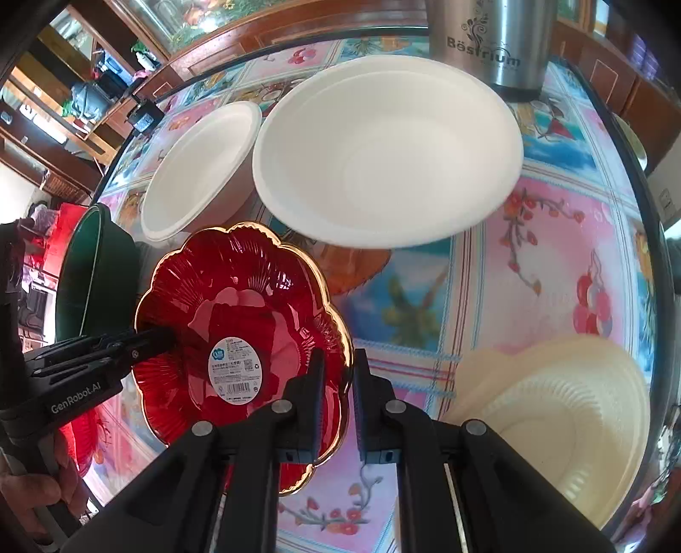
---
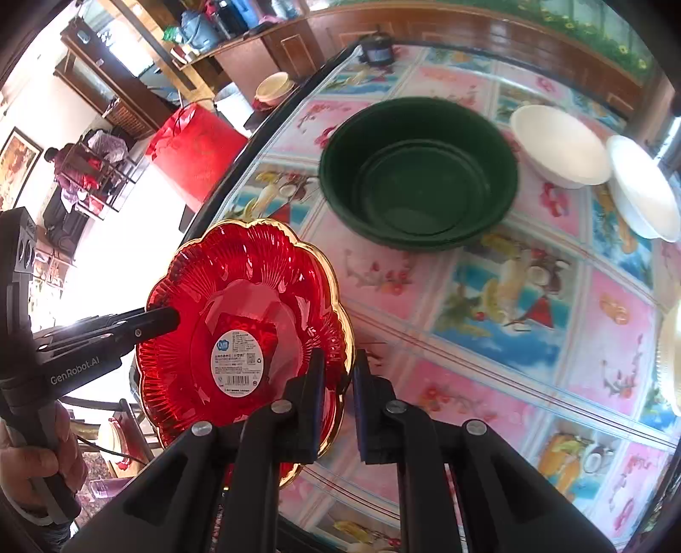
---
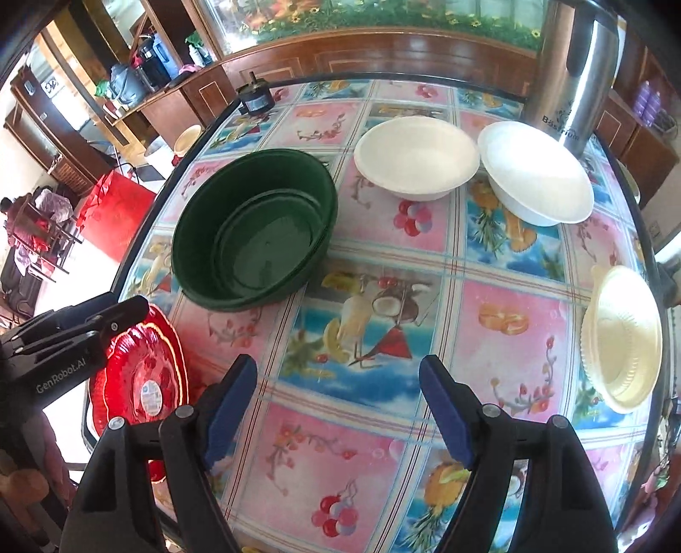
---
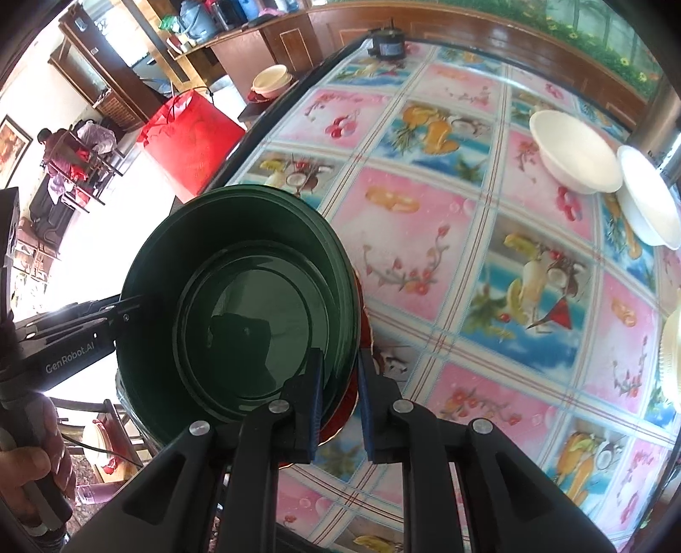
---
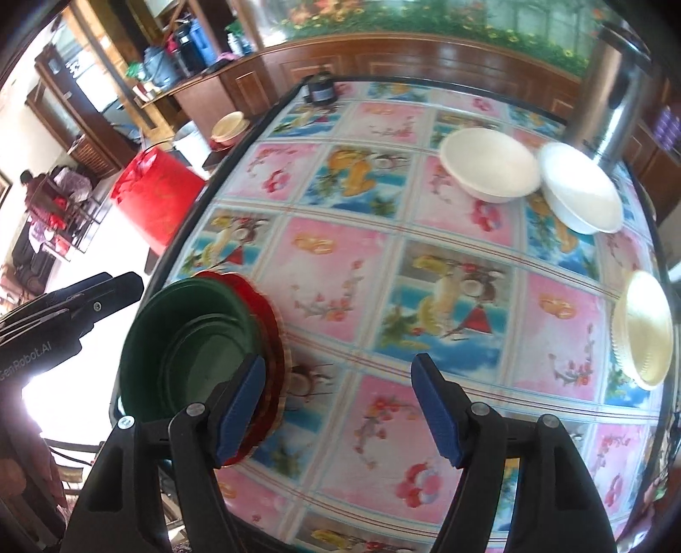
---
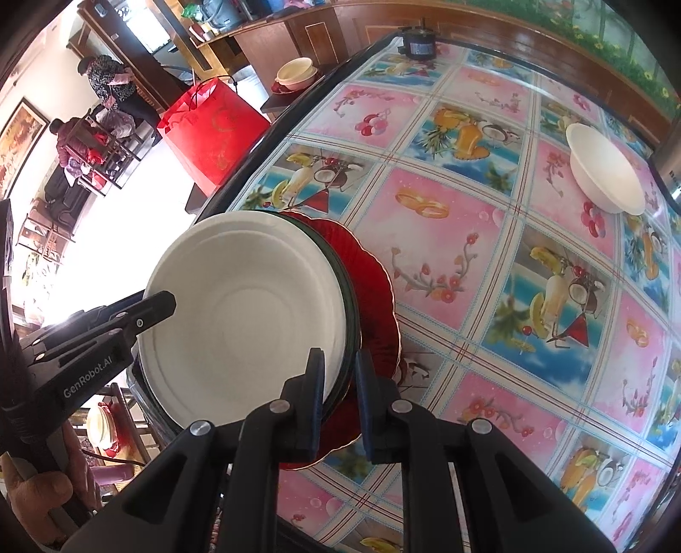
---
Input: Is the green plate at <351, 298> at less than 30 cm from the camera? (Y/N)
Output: Y.
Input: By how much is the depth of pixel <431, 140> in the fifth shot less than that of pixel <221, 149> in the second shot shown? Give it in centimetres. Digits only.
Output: 21.9
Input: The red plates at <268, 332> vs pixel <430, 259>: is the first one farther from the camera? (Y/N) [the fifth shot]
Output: N.
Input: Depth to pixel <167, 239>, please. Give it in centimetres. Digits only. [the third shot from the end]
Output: 16.8
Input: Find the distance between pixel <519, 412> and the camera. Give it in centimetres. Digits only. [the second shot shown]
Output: 16.3
